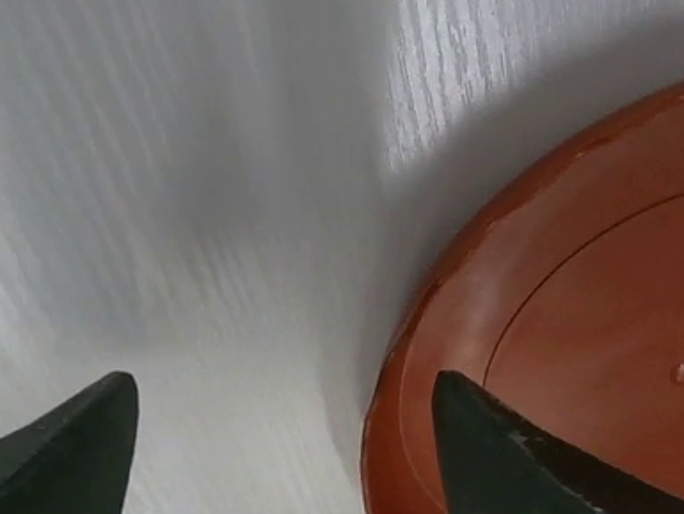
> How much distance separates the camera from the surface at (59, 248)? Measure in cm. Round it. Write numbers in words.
Fourteen centimetres.
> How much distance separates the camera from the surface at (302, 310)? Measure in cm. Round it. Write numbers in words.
Sixteen centimetres.
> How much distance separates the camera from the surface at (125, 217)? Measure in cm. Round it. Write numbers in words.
Fourteen centimetres.
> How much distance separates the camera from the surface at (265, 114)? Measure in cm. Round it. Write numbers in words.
Thirteen centimetres.
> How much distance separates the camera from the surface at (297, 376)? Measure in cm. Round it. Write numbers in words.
Seventeen centimetres.
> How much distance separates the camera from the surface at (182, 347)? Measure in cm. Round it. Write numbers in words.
Sixteen centimetres.
